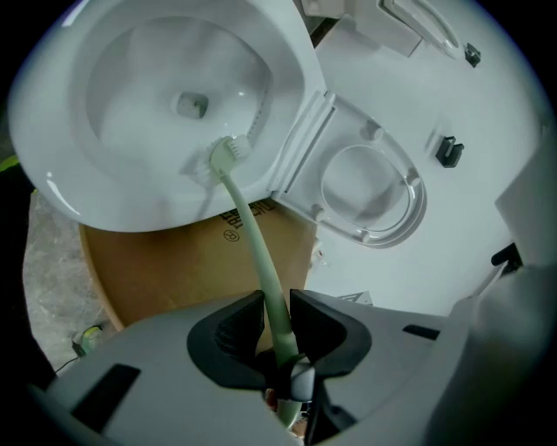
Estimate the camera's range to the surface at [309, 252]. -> about 41.3 cm
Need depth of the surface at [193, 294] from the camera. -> about 15.9 cm
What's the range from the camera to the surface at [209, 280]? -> about 18.7 cm
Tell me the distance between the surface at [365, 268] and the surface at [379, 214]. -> about 41.8 cm
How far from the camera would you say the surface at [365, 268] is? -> about 71.0 cm
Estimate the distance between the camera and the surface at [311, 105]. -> about 26.2 cm
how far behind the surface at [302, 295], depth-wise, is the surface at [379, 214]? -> about 37.4 cm
